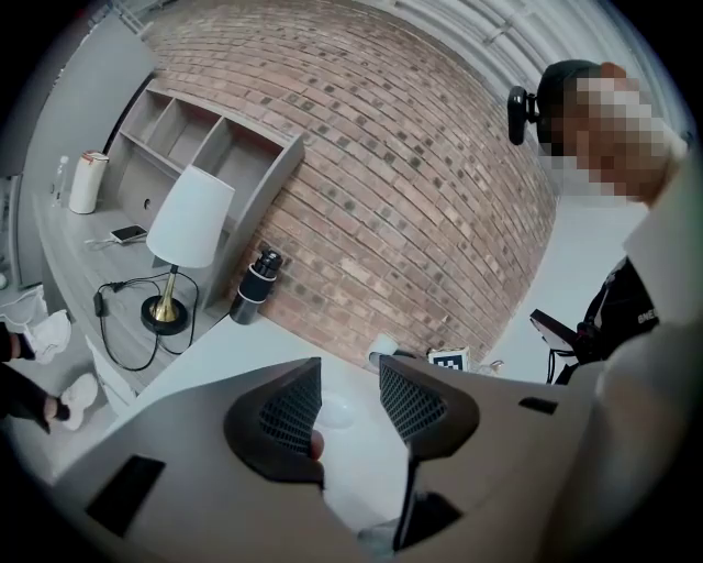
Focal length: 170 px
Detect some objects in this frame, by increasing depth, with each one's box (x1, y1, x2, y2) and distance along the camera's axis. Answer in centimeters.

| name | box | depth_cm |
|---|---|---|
| white cylindrical canister | [367, 333, 399, 367] | 33.7 |
| black water bottle | [230, 250, 283, 324] | 44.1 |

